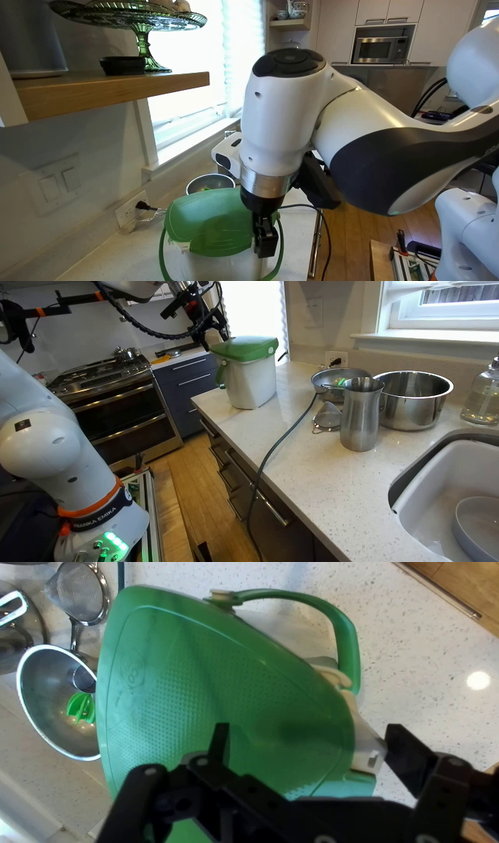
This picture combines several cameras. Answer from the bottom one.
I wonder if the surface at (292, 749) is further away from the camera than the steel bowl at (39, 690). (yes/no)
No.
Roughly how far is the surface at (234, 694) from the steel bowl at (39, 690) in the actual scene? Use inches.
19.3 in.
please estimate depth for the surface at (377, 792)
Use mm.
414 mm.
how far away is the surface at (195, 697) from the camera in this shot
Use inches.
6.2 in.
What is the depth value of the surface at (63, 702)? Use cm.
50.4 cm.
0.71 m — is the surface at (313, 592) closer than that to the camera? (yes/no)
Yes.
